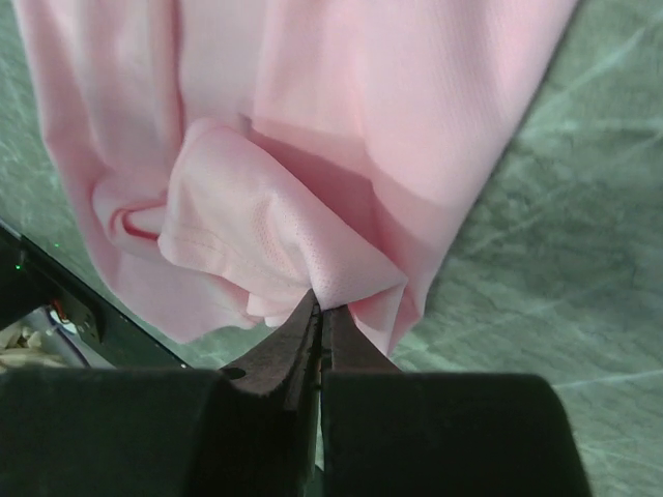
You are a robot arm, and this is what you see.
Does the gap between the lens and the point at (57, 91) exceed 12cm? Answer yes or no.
Yes
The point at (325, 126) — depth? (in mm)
162mm
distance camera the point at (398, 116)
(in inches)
5.5in
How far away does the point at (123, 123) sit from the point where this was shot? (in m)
0.223m
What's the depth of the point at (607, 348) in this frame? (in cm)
15.2cm
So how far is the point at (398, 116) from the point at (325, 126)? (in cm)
3.4cm
